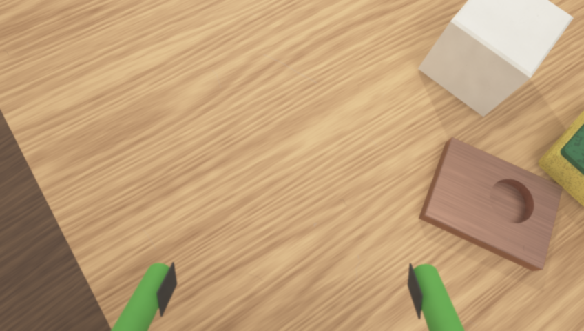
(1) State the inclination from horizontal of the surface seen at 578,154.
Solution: 0 degrees
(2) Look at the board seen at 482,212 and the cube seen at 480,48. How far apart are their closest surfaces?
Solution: 3 centimetres
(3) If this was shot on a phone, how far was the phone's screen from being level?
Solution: 19 degrees
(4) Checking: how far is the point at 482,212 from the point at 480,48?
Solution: 9 centimetres
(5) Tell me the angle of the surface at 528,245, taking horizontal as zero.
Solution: 0 degrees
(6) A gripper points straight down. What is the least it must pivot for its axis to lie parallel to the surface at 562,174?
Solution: 0 degrees
